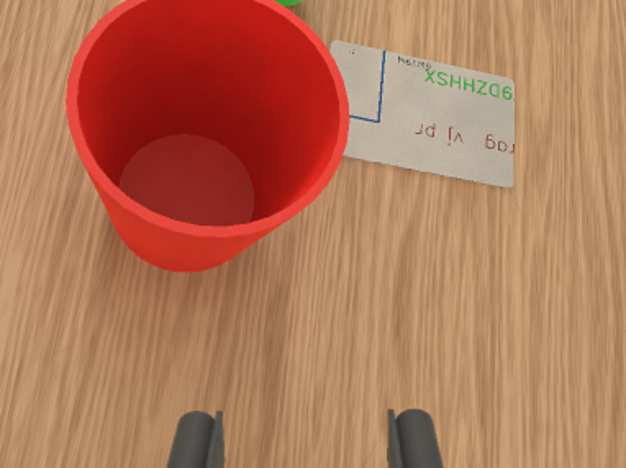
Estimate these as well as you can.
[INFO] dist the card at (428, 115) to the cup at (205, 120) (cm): 10.0
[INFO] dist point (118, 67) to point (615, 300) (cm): 22.3
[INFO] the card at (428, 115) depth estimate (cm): 35.1
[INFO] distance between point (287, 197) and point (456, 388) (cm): 10.6
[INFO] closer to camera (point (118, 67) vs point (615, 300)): point (118, 67)
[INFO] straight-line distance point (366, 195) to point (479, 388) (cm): 8.7
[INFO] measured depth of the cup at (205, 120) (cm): 31.0
